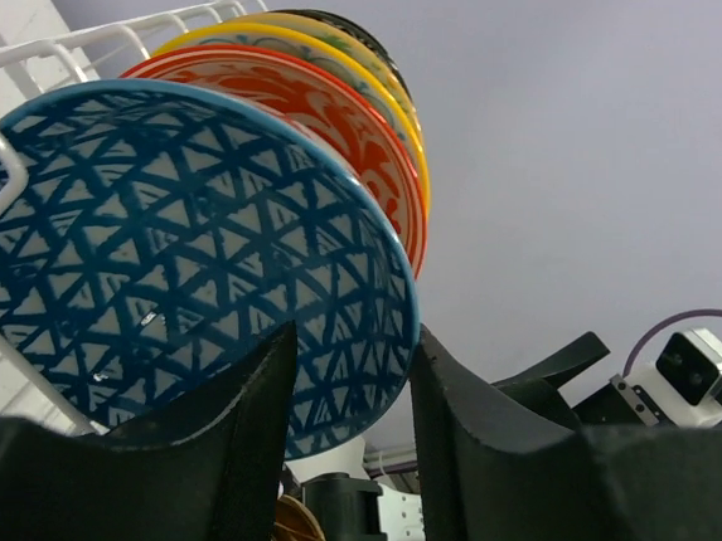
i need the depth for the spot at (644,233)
616 mm.
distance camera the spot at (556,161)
582 mm.
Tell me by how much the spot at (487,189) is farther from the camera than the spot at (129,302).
445 mm.
